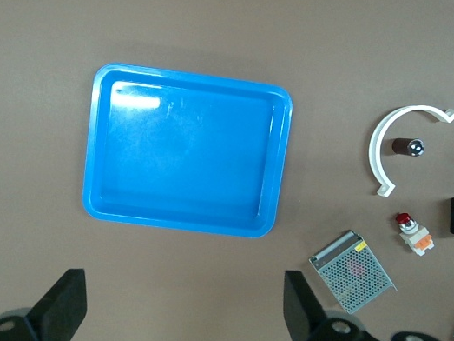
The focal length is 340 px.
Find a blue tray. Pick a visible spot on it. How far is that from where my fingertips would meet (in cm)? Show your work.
Where the fingertips would meet: at (184, 288), depth ≈ 16.4 cm
Blue tray: at (187, 148), depth ≈ 59.5 cm
Forward = object depth − fingertip depth = 59.5 − 16.4 = 43.1 cm
Right of the fingertips ≈ -2.3 cm
Down from the fingertips ≈ -8.5 cm
Straight-line distance = √(forward² + right² + down²) = √(43.1² + (-2.3)² + (-8.5)²) = 44.0 cm
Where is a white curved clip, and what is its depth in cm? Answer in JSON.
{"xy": [447, 116], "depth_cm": 58.5}
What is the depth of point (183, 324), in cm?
63.2
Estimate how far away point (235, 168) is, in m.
0.603
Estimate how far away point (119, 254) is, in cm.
61.0
